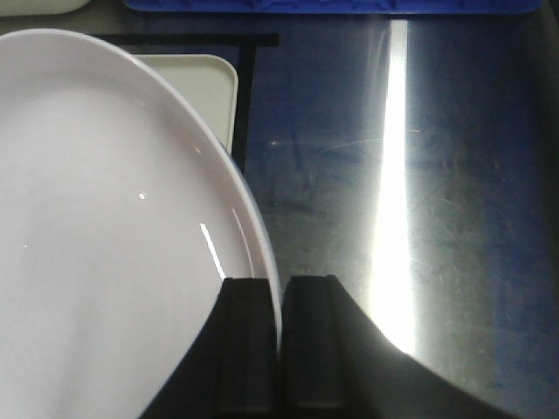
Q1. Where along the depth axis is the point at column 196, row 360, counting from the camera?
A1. 8.1 cm

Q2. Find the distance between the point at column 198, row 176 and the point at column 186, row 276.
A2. 3.9 cm

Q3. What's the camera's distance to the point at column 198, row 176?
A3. 16.6 cm

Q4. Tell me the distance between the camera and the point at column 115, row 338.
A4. 17.5 cm

